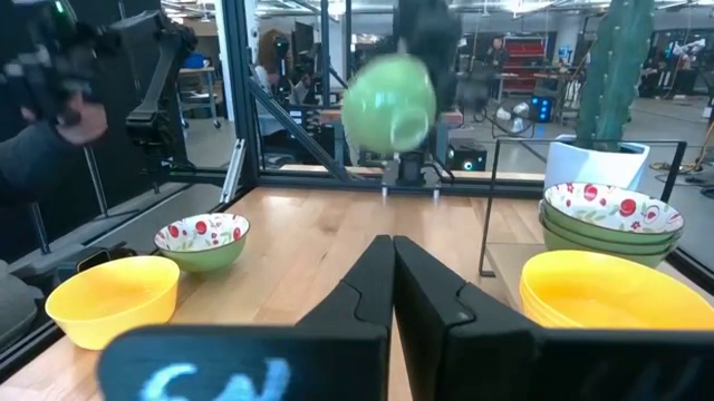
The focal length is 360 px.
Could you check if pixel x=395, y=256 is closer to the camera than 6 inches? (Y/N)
Y
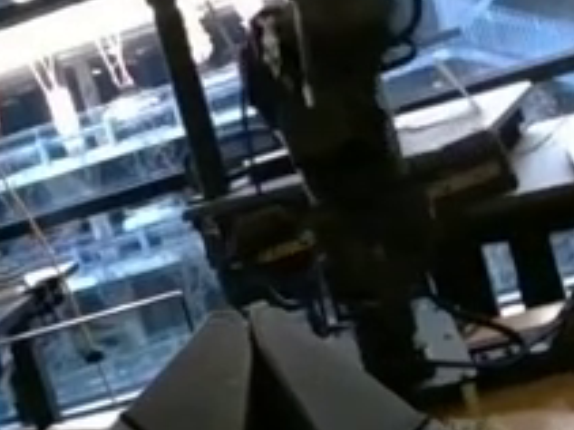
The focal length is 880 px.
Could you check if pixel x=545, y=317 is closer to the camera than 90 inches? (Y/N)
Y
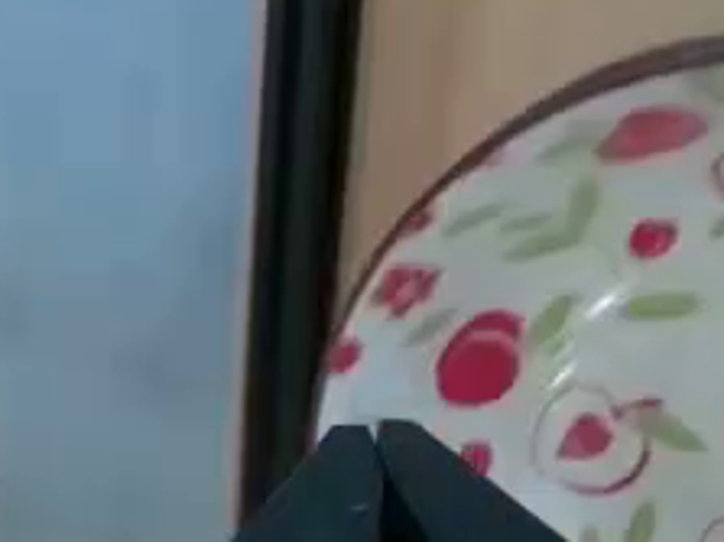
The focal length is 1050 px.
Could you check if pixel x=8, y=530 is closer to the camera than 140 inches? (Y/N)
Y
